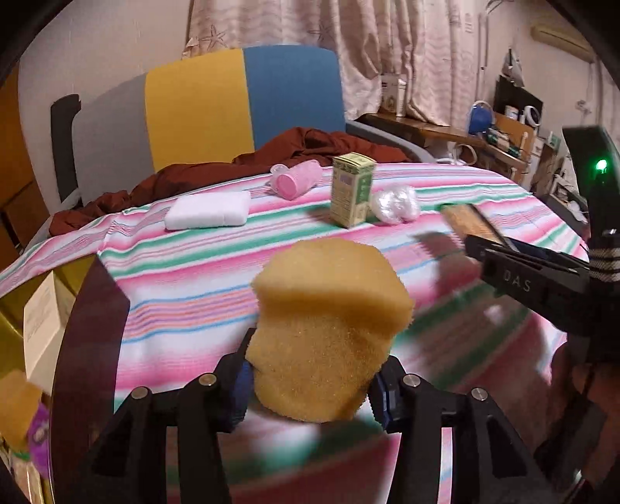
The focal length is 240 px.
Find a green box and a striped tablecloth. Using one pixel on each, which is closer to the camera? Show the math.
Green box: pixel (353, 190), depth: about 21.2 cm
Striped tablecloth: pixel (174, 279), depth: about 18.3 cm
Comparison: 18.3 < 21.2
Closer: striped tablecloth
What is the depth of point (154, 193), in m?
0.32
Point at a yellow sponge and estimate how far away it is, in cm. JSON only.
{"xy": [329, 326], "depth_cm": 8.5}
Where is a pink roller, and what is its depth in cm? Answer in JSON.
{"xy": [295, 180], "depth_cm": 27.3}
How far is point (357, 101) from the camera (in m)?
0.92
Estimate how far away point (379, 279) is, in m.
0.09
